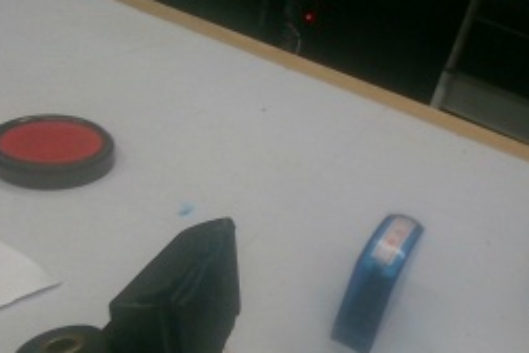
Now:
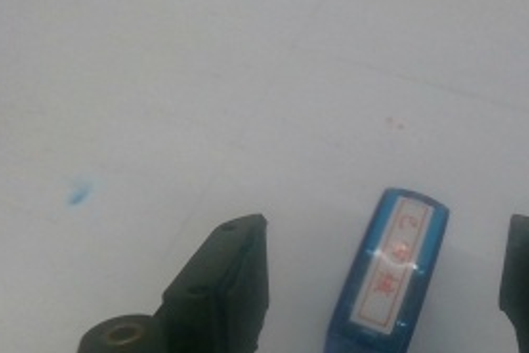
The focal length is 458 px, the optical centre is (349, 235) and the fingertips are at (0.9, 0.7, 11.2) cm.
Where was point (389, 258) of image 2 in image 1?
[385, 244]
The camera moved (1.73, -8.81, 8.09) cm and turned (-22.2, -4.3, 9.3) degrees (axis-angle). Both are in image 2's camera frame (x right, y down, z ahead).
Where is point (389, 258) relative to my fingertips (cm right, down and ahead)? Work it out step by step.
Match in image 1: (385, 244)
Lens distortion: small
Corrected for the turn = (385, 244) rotated by (22.2, 4.3, -9.3) degrees = (410, 49)
Shift in y = 49 - 258 = -209 px
Pixels from centre = 49 - 235 = -186 px
Depth = (focal length · move down - pixels from centre · move ahead) / shift = (458 · (-8.81) - (-186) · 8.09) / (-209) = (-4034.98 - (-1504.74)) / (-209) = -2530.24 / (-209) = 12.1 cm
Right of the camera = (x - centre x) · depth / focal length = (389 - 349) · 12.1 / 458 = 1.1 cm
Down from the camera = (y - centre y) · depth / focal length = (258 - 235) · 12.1 / 458 = 0.6 cm
From the fingertips = (right, down, depth) - fingertips = (1.1, 0.6, 12.1) - (0.9, 0.7, 11.2) = (0.2, -0.1, 0.9) cm
Is that point where the fingertips would close? maybe
